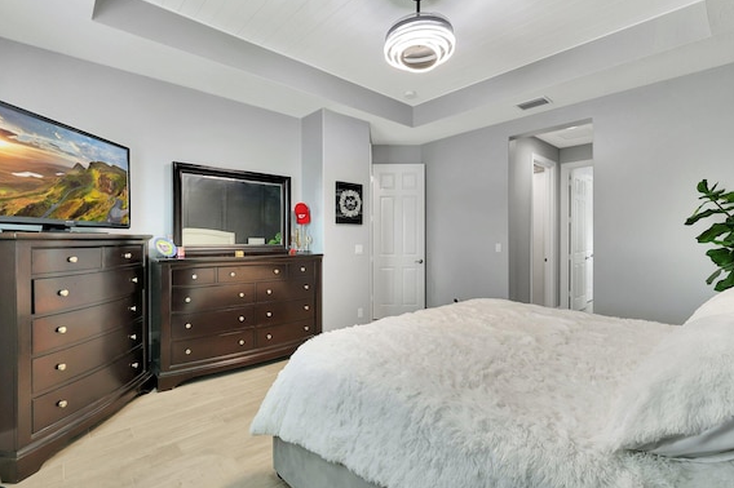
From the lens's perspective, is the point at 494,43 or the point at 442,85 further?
the point at 442,85

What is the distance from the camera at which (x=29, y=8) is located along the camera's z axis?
2.21 metres

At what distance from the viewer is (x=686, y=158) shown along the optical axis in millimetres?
3069

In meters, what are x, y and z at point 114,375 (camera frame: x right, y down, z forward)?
(-1.67, 0.87, 2.39)

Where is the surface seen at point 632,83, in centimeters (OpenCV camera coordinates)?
(236, -143, 323)

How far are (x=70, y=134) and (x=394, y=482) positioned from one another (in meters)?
2.80

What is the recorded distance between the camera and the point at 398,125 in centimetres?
438

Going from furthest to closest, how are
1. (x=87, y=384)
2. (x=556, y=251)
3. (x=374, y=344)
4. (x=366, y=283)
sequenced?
1. (x=556, y=251)
2. (x=366, y=283)
3. (x=87, y=384)
4. (x=374, y=344)

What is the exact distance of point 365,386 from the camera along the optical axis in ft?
4.12

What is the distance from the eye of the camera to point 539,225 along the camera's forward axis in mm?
5276

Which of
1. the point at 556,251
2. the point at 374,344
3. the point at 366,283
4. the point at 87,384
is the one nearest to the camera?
the point at 374,344

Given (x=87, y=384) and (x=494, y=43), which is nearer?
(x=87, y=384)

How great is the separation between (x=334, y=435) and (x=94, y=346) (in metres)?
1.84

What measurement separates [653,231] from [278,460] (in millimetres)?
3558

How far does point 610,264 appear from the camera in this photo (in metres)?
3.49

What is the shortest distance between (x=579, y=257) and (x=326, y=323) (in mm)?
4310

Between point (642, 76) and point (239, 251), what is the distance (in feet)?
12.8

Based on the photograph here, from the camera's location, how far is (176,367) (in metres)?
2.83

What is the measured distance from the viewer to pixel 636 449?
2.65 feet

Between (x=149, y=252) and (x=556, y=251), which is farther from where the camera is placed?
(x=556, y=251)

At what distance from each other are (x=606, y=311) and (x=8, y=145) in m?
4.75

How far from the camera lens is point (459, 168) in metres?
4.75

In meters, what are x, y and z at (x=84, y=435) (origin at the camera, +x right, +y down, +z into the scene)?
(-1.68, 1.14, 2.15)
